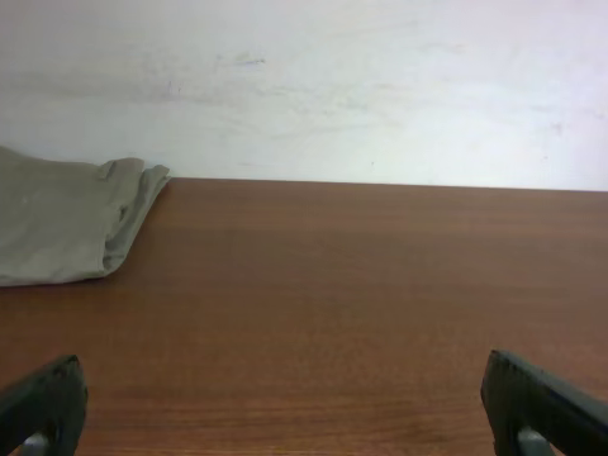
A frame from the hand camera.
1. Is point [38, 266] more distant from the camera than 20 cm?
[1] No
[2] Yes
2
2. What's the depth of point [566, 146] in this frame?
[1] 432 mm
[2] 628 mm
2
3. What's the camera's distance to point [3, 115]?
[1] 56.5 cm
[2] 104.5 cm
1
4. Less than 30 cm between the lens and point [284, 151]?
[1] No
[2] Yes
1
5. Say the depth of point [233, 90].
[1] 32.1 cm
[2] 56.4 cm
2
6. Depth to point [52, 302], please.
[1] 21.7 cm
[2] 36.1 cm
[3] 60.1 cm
2
